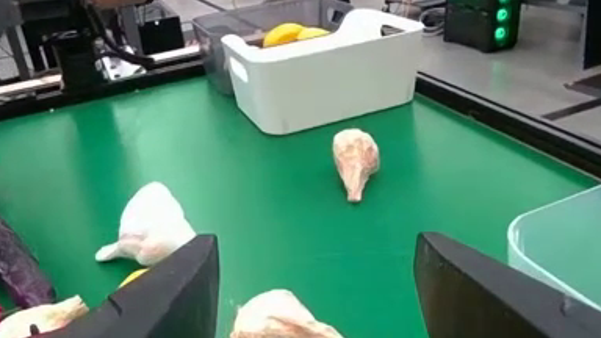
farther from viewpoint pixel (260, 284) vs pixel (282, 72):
pixel (282, 72)
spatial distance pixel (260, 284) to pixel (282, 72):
23.5 centimeters
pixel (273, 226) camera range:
38.7 centimeters
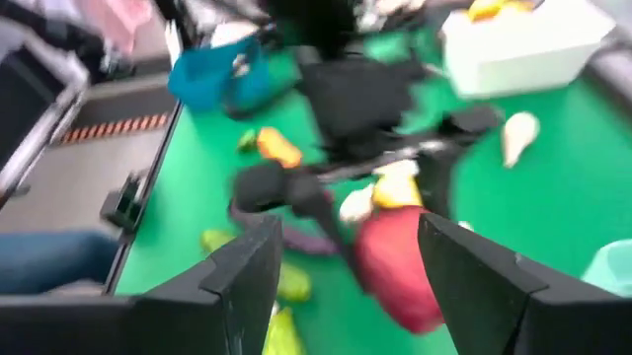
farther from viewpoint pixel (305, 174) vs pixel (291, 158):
pixel (291, 158)
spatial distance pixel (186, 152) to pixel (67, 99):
271.9 centimeters
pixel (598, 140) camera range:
43.7 centimeters
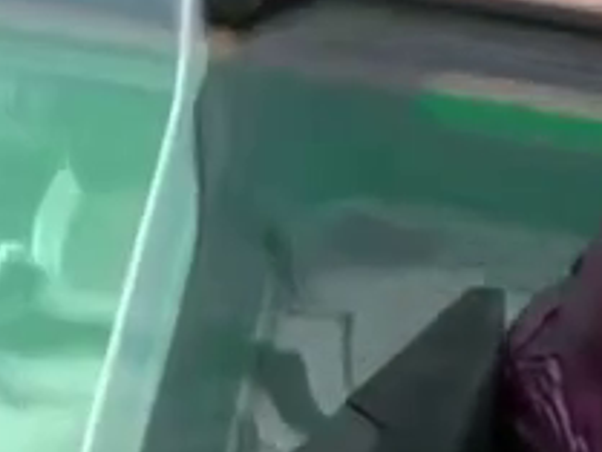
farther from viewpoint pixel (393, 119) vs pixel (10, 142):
pixel (10, 142)
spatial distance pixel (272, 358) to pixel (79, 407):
4.9 centimeters
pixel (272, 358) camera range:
25.1 centimeters
